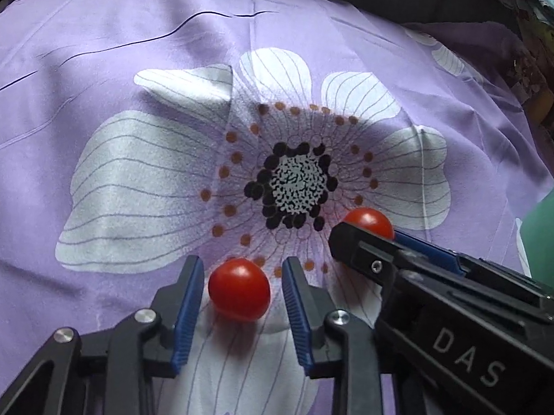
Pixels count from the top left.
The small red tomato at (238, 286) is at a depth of 102 mm.
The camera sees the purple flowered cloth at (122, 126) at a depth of 120 mm.
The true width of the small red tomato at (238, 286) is 24 mm.
